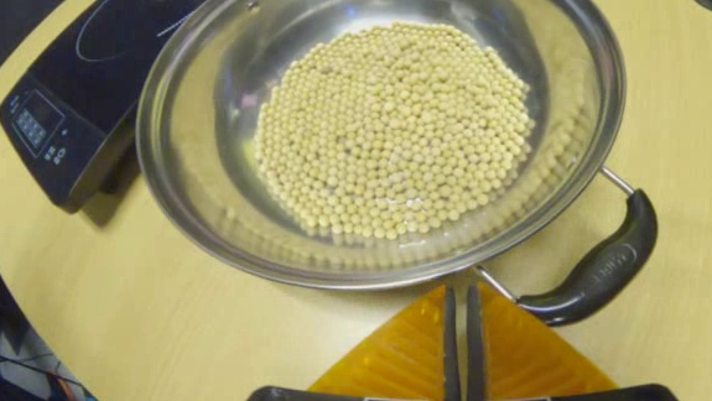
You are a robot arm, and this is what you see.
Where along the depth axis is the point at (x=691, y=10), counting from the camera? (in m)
0.257 meters, roughly.
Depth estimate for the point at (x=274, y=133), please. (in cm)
Around 25.0 centimeters.
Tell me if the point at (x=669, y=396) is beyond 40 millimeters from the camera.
Yes
